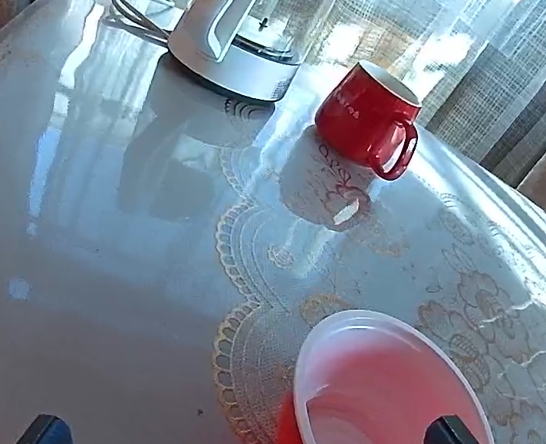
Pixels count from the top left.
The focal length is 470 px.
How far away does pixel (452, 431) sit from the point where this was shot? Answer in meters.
0.10 m
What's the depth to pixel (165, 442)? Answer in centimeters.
17 cm
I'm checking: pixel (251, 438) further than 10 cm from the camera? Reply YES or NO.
YES
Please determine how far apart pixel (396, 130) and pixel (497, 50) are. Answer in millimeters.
708 mm
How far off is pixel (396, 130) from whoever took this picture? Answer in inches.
17 in
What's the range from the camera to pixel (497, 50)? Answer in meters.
0.94 m
